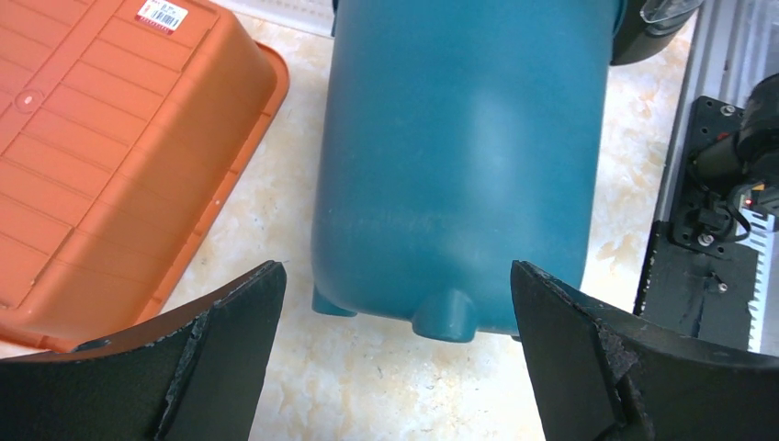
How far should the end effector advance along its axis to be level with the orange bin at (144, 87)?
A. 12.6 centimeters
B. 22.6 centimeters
B
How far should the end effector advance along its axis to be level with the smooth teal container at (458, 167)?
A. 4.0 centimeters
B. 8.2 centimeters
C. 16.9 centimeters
B
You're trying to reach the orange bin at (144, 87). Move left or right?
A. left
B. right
A
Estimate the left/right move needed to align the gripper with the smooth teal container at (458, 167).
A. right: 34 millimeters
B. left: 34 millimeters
A
